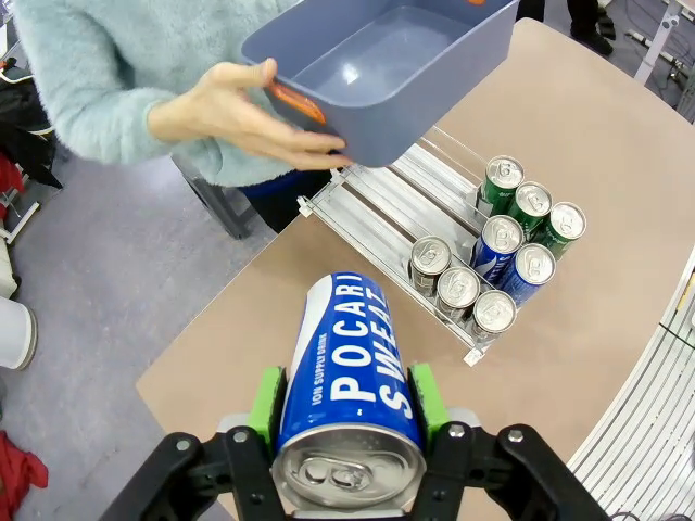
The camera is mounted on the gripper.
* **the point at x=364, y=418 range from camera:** 10.5 cm.
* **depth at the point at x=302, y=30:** 40.7 cm.
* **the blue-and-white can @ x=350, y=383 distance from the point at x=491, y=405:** 48.0 cm.
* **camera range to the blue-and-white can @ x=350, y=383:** 11.8 cm.
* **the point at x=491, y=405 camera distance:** 51.8 cm.
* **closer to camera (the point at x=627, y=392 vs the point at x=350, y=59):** The point at x=350, y=59.
